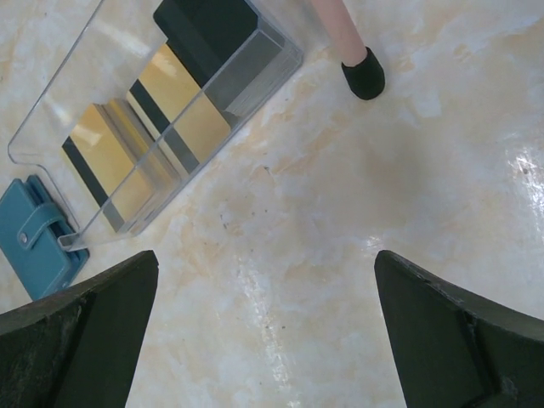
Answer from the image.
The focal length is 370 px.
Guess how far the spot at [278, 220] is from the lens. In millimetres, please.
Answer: About 247 millimetres
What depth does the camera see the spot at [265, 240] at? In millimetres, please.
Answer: About 252 millimetres
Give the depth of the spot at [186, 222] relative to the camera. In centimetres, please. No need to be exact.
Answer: About 28 centimetres
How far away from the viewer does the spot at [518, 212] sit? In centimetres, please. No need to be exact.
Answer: About 19 centimetres
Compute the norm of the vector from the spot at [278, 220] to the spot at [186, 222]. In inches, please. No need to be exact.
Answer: About 3 inches
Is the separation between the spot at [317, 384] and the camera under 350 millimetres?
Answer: Yes
